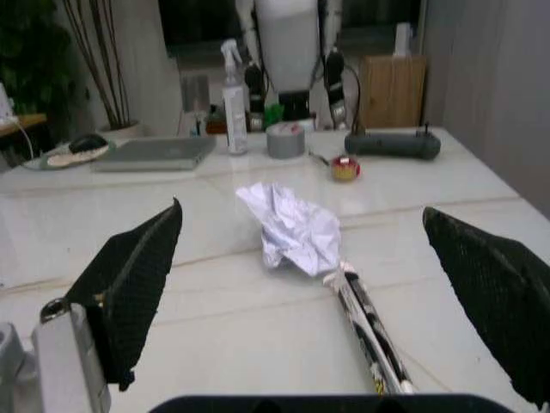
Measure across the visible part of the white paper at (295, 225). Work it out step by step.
Actual span ≈ 11.4 cm
Endpoints: (262, 239), (329, 211)
Span in the image = √((329 − 262)² + (239 − 211)²) = 73 px
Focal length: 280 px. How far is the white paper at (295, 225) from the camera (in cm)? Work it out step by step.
Distance from the camera = focal length × actual span / span in the image = 280 × 11.4 / 73 = 43.7 cm
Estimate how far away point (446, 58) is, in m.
1.736
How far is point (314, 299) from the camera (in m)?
0.360
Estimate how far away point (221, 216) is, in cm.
53.7
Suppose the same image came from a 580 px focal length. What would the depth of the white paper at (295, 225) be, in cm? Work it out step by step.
Distance from the camera = focal length × actual span / span in the image = 580 × 11.4 / 73 = 90.6 cm
